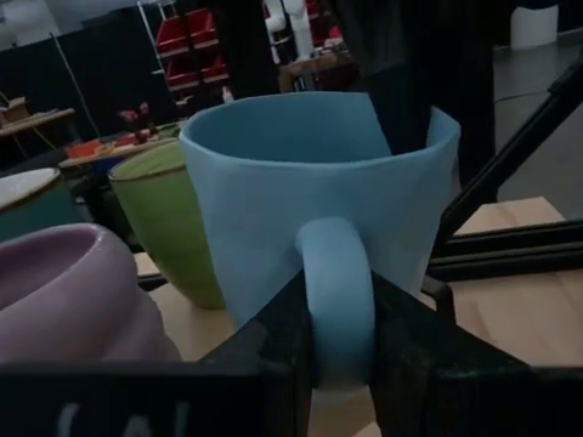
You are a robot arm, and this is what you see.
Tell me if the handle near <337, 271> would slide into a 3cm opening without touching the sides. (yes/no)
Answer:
yes
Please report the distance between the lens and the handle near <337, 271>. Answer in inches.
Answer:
3.3
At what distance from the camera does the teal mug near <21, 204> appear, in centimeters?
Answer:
18.2
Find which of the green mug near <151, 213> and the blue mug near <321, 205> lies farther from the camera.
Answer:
green mug
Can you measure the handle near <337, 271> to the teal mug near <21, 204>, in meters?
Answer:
0.172
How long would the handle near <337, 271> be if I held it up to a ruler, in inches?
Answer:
1.5
